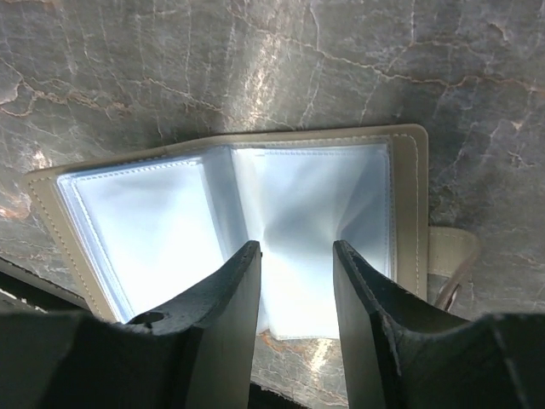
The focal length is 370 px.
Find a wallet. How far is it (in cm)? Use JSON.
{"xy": [152, 212], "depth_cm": 15.0}
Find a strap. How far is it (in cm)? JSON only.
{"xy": [454, 243], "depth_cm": 14.2}
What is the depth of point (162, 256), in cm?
15.9
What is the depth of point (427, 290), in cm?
15.6
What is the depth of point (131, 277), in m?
0.162
